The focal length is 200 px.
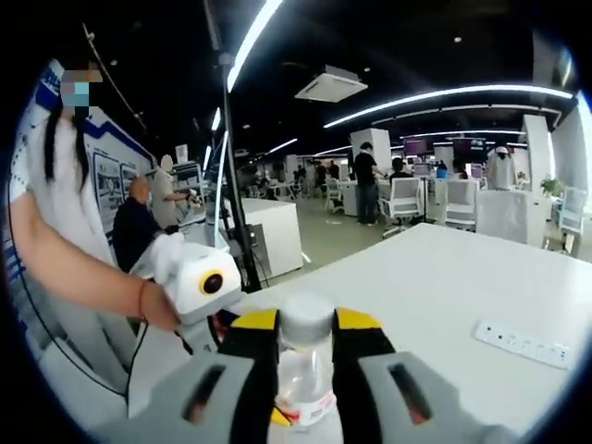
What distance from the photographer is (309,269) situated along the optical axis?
213.2cm

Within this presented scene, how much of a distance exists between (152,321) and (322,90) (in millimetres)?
3420

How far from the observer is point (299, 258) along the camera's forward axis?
2143 mm

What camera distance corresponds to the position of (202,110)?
9.599 feet

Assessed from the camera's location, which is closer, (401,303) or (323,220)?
(401,303)

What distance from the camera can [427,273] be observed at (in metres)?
0.439

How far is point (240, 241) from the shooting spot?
1.778 feet

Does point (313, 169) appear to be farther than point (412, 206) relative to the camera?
Yes

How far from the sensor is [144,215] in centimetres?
103.4

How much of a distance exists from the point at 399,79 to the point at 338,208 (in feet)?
10.588

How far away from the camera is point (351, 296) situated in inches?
16.44

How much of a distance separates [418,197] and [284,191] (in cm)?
387.0

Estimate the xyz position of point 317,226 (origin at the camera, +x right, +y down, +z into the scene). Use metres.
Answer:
(0.258, 0.025, 3.835)

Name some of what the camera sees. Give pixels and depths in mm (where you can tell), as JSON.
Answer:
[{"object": "strip", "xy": [518, 343]}, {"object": "cap", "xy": [305, 317], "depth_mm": 100}]

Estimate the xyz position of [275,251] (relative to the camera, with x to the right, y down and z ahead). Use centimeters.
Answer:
(-30.4, 27.1, 197.7)

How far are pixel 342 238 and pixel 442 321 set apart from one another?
9.006 feet

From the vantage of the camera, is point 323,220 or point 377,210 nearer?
point 377,210

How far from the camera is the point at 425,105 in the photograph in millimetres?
3526
